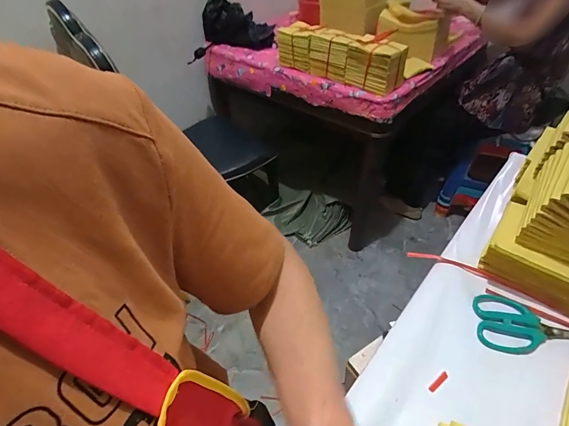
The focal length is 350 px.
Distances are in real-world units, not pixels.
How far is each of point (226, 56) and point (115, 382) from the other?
5.654 feet

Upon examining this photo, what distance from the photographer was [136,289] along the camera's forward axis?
7.38 inches

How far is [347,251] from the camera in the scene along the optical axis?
1.806 m

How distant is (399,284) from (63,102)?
156.4 centimetres

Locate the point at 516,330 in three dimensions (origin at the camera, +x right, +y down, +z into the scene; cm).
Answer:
(31.8, 16.1, 47.3)

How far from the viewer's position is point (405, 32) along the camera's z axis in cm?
149.3

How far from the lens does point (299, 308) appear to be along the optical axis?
30.8 cm

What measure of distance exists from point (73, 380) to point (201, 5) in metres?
1.794

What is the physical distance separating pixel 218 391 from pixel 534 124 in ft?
5.803

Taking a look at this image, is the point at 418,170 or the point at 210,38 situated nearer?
the point at 210,38

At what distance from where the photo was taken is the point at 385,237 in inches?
73.87

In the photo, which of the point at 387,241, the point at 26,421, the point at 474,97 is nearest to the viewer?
the point at 26,421

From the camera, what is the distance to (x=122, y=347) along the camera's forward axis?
0.165 meters

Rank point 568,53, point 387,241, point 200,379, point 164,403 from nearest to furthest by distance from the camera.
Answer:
1. point 164,403
2. point 200,379
3. point 568,53
4. point 387,241

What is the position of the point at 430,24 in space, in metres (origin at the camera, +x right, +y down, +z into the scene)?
(0.584, -0.756, 1.405)

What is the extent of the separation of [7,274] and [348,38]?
4.379ft

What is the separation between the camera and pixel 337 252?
5.950ft

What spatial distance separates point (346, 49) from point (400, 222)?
104.5 centimetres

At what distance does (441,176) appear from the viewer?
201.9 cm

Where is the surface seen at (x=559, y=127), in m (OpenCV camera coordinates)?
(0.547, -0.171, 0.695)

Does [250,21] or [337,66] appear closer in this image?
[337,66]

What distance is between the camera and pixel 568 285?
0.478 metres

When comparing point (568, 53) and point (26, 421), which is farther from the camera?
point (568, 53)
